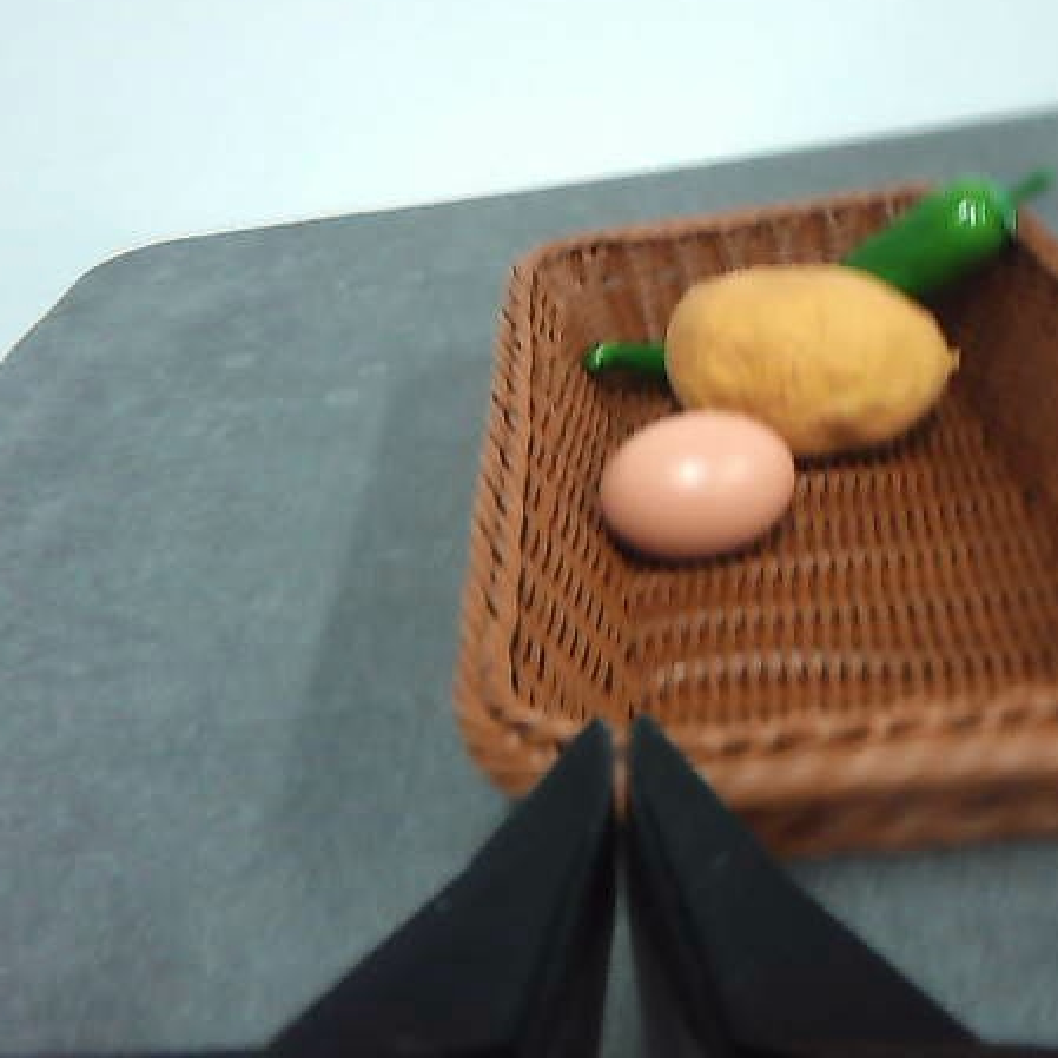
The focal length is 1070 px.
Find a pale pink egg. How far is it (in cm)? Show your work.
Pixel: (698, 486)
Endpoints: (602, 485), (795, 485)
Apparent size = 795 - 602 = 193 px
Actual size ≈ 5.8 cm
Distance = focal length × actual size / apparent size = 1070 × 5.8 / 193 = 32.2 cm
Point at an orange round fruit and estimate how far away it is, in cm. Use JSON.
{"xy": [809, 352], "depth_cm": 33.3}
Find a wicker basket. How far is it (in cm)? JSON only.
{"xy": [559, 637], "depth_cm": 26.8}
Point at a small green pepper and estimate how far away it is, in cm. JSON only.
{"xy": [934, 236], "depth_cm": 38.3}
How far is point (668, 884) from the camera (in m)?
0.09
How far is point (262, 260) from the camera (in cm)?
66.1
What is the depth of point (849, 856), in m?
0.25
